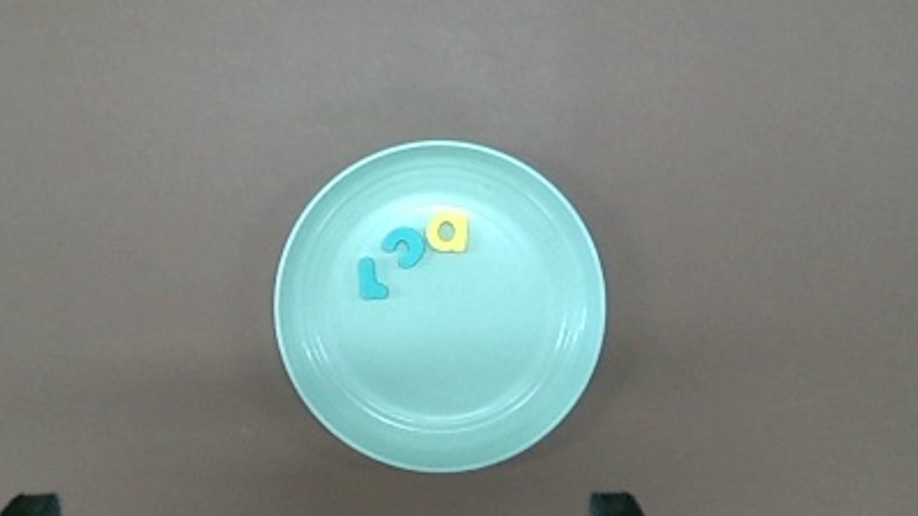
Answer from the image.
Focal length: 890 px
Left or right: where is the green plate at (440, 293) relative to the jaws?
Right.
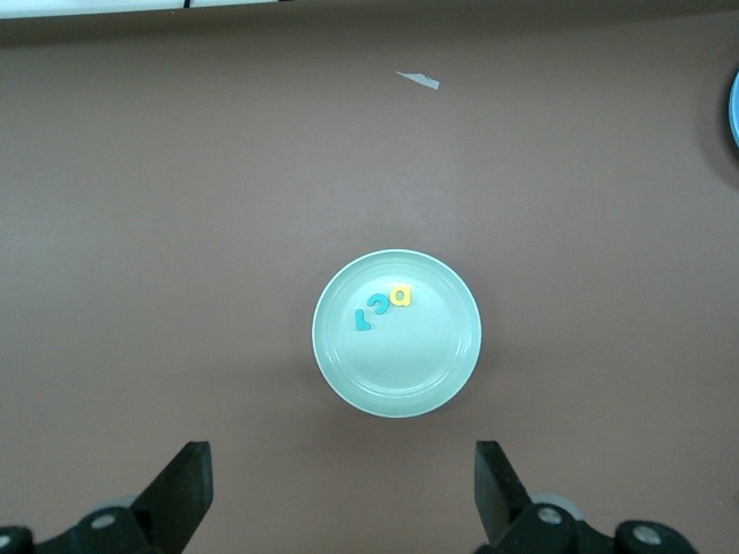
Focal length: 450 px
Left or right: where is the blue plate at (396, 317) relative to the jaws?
Right.
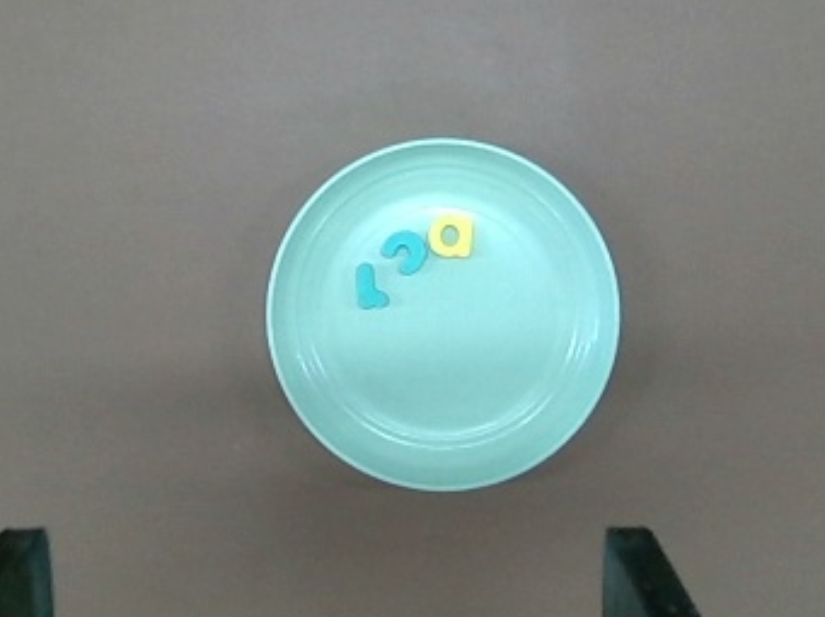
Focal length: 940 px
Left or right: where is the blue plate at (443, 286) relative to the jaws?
Right.
